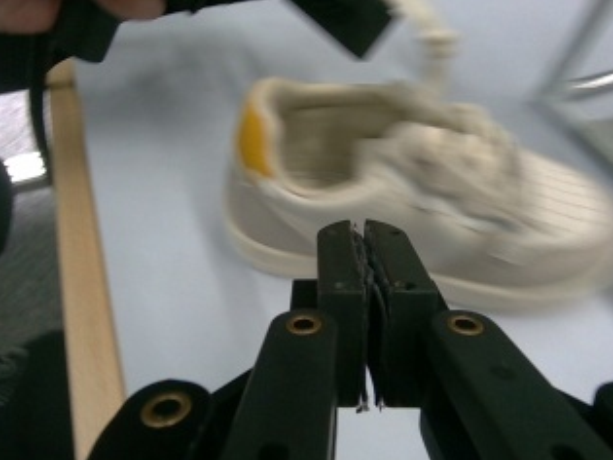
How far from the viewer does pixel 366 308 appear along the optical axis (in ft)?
0.26

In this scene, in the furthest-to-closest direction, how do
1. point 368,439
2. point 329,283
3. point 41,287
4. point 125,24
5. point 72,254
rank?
point 41,287
point 125,24
point 72,254
point 368,439
point 329,283

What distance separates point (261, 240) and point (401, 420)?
86 millimetres

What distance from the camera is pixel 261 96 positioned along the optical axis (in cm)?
15.7

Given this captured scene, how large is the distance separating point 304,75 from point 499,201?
0.547 feet

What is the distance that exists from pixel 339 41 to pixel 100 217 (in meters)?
0.14

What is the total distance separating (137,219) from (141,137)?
0.186ft

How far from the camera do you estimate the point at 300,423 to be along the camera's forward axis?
4.9 centimetres

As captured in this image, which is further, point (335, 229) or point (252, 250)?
point (252, 250)

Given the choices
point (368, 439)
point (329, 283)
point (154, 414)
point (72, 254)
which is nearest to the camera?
point (154, 414)

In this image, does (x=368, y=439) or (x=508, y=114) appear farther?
(x=508, y=114)

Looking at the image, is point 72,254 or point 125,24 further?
point 125,24

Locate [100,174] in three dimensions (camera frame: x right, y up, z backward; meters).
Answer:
(-0.105, 0.028, -0.218)

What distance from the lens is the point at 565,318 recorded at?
17.1 centimetres

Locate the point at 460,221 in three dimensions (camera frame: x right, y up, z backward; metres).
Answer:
(0.052, 0.003, -0.141)

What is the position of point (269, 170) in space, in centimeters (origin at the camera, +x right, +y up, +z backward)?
(-1.3, 2.1, -14.8)

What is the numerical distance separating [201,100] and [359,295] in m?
0.21

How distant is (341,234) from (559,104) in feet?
0.69

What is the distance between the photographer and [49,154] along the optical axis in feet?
0.75

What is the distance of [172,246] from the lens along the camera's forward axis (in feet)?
0.63

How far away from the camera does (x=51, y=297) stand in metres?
0.86

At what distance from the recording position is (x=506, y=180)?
0.476 ft

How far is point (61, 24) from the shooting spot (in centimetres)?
19.6
